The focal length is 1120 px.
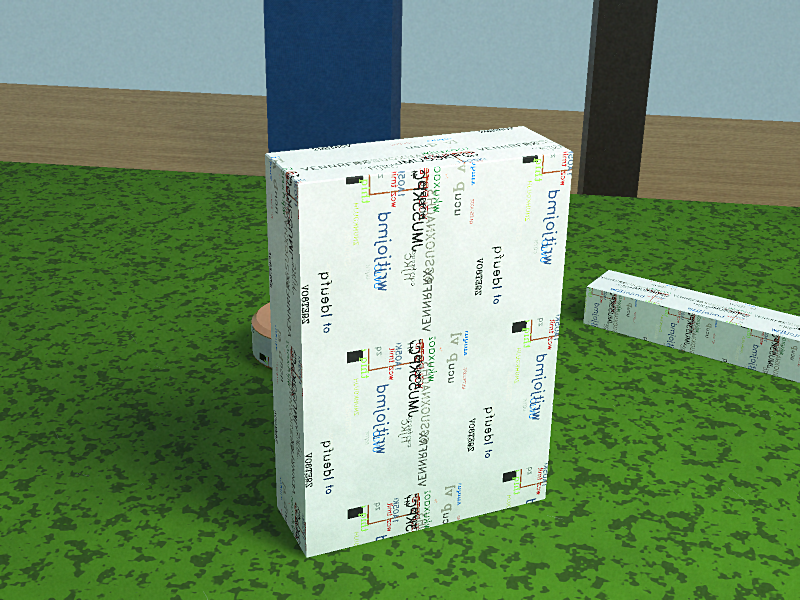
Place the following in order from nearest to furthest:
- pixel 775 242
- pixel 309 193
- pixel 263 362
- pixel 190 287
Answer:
1. pixel 309 193
2. pixel 263 362
3. pixel 190 287
4. pixel 775 242

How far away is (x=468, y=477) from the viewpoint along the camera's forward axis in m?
0.705

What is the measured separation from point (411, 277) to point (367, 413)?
86mm

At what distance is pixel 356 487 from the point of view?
26.49 inches

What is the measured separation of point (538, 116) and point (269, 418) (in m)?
4.576

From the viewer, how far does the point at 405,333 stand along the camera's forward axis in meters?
0.644

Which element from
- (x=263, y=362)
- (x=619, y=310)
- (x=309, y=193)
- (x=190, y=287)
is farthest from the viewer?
(x=190, y=287)

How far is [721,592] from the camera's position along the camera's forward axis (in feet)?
2.152

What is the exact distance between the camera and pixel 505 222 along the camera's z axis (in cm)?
64.3

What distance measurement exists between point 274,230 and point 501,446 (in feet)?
0.660

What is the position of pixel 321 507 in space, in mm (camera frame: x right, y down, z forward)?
(-47, 123, 668)

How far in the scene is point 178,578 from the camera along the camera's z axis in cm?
66.0

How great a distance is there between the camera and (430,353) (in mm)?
657

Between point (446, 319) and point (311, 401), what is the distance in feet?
0.299

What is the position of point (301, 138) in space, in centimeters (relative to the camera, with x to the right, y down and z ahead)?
(-30.2, -49.5, 344.7)

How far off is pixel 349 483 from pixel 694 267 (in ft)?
1.855

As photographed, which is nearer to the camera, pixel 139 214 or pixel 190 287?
pixel 190 287

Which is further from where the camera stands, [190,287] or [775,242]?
[775,242]

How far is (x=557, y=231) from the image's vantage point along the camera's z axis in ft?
2.165

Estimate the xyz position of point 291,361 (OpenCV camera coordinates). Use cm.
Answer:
(-6.2, 3.5, 64.4)

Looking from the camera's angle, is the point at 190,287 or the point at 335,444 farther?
the point at 190,287

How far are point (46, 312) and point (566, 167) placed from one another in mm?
543

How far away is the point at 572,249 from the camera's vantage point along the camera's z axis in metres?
1.152
